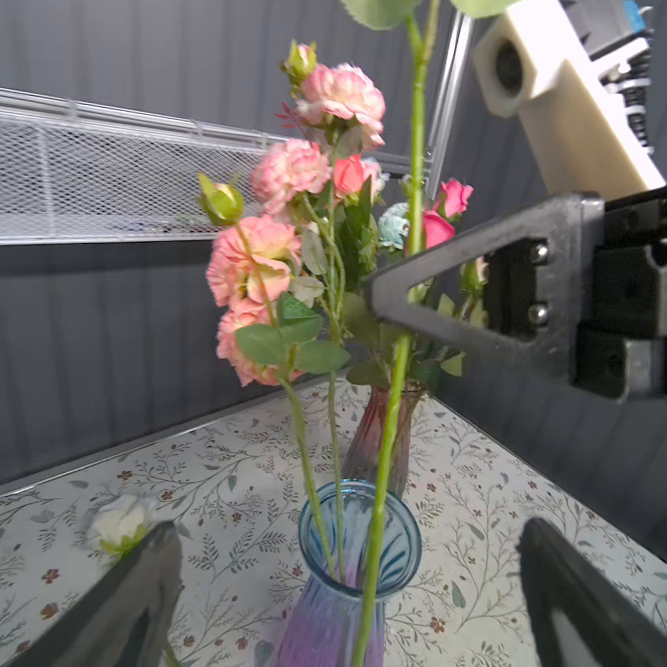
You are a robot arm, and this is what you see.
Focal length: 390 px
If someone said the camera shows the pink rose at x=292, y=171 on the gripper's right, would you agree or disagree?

Disagree

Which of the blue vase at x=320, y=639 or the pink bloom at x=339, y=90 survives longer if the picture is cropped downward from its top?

The blue vase

